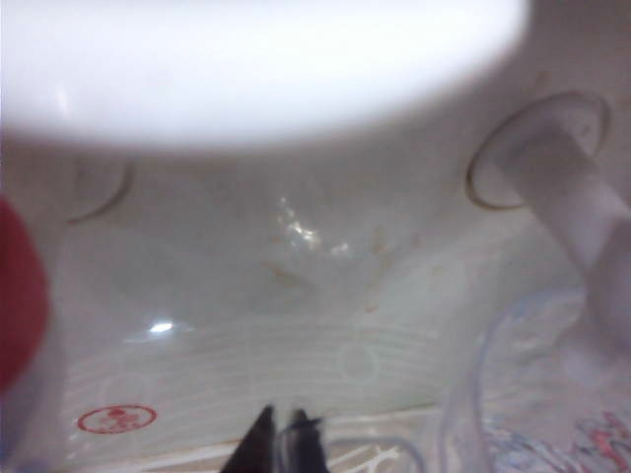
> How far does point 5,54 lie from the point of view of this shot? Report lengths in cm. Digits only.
6.6
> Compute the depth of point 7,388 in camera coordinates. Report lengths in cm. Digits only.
12.7
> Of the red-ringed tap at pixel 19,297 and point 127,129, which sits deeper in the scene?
red-ringed tap at pixel 19,297
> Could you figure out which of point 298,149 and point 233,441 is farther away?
point 233,441
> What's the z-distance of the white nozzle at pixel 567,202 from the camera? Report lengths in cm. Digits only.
9.0
